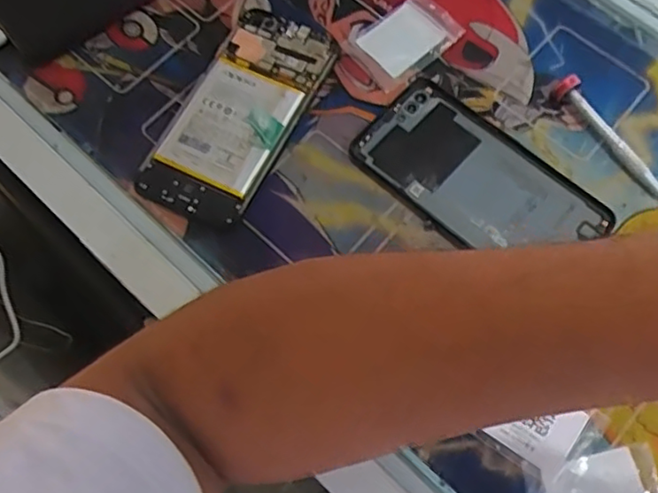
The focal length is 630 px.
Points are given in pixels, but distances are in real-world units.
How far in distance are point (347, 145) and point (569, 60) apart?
160mm

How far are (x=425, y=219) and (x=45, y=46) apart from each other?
0.279 metres

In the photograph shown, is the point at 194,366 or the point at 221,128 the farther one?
the point at 221,128

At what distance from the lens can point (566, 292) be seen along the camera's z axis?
0.549 ft

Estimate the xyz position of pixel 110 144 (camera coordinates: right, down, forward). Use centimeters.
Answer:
(-13.5, -6.3, 40.0)

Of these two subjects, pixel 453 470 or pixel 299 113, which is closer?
pixel 453 470

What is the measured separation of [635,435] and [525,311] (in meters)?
0.208

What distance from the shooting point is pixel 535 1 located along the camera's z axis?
0.430 m

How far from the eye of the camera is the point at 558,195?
1.245 ft

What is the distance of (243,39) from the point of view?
0.421 metres

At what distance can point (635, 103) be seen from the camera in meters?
0.398

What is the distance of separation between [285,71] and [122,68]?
0.108 metres

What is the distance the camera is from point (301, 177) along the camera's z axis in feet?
1.285

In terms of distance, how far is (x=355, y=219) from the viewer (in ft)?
1.256

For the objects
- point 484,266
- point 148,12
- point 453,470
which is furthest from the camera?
point 148,12

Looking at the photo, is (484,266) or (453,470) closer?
(484,266)

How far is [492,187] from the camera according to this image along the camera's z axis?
0.382m

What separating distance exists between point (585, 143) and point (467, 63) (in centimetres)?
9.3

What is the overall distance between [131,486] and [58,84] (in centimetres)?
28.3

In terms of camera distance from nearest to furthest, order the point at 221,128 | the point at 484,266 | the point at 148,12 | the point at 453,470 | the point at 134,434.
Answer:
the point at 484,266
the point at 134,434
the point at 453,470
the point at 221,128
the point at 148,12

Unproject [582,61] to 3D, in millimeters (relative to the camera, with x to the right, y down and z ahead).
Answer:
(167, -122, 410)

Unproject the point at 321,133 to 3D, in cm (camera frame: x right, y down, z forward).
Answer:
(-0.5, -7.2, 40.3)

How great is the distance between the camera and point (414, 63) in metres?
0.416
